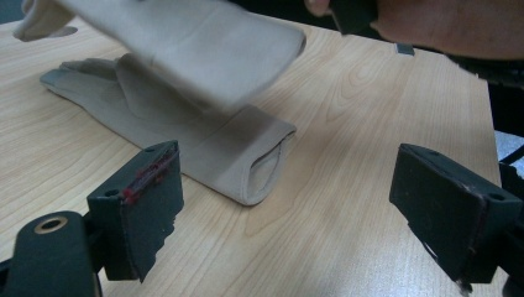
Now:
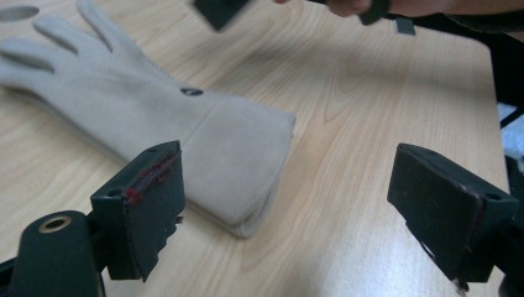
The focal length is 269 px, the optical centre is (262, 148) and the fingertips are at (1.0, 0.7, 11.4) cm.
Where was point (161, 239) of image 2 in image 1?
[177, 177]
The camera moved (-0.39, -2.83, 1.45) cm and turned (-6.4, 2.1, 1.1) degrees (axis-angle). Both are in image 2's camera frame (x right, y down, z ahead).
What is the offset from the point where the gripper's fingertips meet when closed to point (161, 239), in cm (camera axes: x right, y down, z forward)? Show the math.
Match in image 1: (177, 177)
Lens distortion: small
Corrected for the turn = (177, 177) rotated by (6.4, -2.1, -1.1) degrees = (167, 149)
Parallax in y = 149 − 239 = -90 px
Pixels from centre = 149 − 148 = 1 px
Depth = (focal length × move down − pixels from centre × move ahead) / parallax = (269 × (-2.83) − 1 × 1.45) / (-90) = (-761.27 − 1.45) / (-90) = -762.72 / (-90) = 8.5 cm
Right of the camera = (x − centre x) × depth / focal length = (161 − 262) × 8.5 / 269 = -3.2 cm
Down from the camera = (y − centre y) × depth / focal length = (239 − 148) × 8.5 / 269 = 2.9 cm
From the fingertips = (right, down, depth) − fingertips = (-3.2, 2.9, 8.5) − (1.0, 0.7, 11.4) = (-4.2, 2.2, -2.9) cm
Between the fingers? maybe
